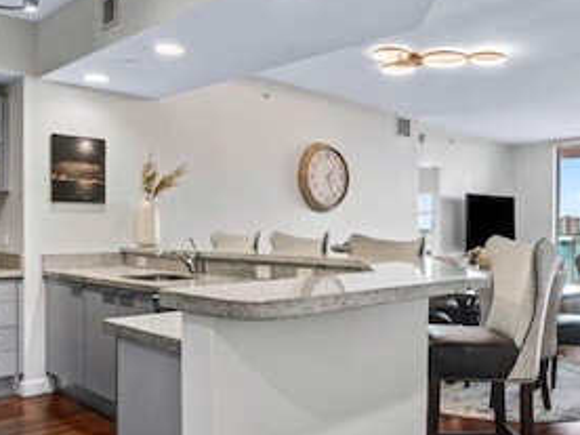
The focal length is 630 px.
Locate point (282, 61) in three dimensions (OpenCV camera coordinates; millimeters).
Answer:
(-34, -1002, 4148)

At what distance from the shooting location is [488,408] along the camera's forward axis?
3866 mm

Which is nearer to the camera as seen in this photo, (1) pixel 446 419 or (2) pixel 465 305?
(1) pixel 446 419

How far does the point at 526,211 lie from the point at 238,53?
7611 millimetres

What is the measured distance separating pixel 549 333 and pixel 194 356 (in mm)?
2079

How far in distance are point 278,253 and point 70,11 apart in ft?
7.04

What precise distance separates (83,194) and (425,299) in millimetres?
3453

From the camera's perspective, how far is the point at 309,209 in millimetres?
6413

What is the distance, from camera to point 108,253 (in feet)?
16.4

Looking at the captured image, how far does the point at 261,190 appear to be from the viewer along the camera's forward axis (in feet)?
19.6

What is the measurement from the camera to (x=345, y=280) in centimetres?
189

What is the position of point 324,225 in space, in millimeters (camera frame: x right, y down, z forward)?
(381, 99, 6570)

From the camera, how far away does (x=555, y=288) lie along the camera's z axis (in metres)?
2.82

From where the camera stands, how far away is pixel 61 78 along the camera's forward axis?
15.4ft

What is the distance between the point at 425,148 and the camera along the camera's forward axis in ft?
28.3

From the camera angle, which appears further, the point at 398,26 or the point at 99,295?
the point at 99,295

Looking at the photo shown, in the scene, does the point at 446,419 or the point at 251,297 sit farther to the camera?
the point at 446,419

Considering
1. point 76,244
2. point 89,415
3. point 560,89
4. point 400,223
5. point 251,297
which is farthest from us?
point 400,223

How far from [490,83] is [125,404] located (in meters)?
4.97

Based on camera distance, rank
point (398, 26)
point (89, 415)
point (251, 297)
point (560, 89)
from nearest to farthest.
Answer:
point (251, 297) < point (398, 26) < point (89, 415) < point (560, 89)

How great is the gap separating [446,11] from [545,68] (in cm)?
185

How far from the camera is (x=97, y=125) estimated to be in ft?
16.3

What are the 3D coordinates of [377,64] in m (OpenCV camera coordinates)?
(0.75, -1.28, 5.30)
